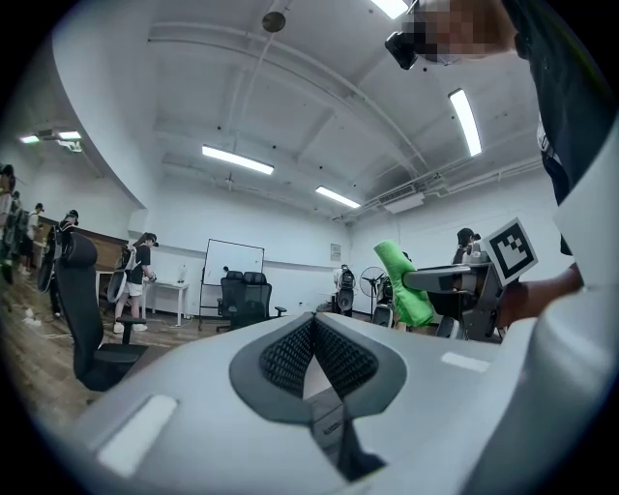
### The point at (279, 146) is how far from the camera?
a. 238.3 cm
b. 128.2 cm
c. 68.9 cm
a

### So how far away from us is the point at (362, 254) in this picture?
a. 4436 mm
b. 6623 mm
a

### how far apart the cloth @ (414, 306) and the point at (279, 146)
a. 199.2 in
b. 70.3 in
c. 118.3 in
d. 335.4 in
c

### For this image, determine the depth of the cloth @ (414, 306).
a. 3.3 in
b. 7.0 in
b

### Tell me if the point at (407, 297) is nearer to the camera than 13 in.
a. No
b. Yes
b

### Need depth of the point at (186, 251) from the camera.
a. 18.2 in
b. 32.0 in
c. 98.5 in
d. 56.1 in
c

